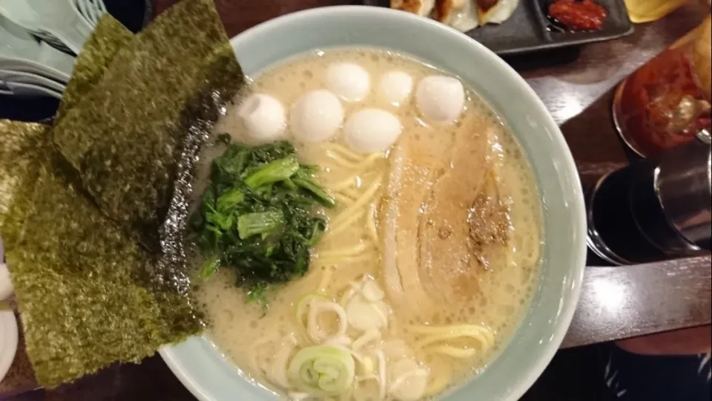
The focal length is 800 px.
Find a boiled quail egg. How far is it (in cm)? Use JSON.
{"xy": [317, 116], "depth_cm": 39.1}
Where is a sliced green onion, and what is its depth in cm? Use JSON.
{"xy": [322, 370], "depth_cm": 36.4}
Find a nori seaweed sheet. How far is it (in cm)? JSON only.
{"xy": [86, 288], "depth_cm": 34.8}
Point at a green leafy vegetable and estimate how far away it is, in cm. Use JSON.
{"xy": [259, 215], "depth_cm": 37.8}
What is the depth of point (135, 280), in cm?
36.2
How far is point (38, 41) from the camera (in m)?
0.398
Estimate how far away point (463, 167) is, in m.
0.400
